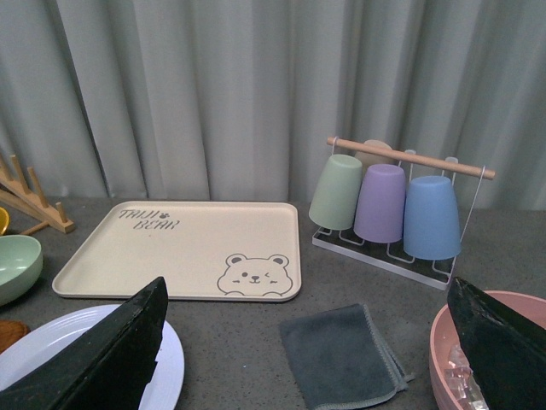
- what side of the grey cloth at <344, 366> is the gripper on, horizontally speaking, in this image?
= left
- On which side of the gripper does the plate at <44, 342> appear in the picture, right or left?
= left
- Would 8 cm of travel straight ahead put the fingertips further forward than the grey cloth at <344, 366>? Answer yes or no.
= no
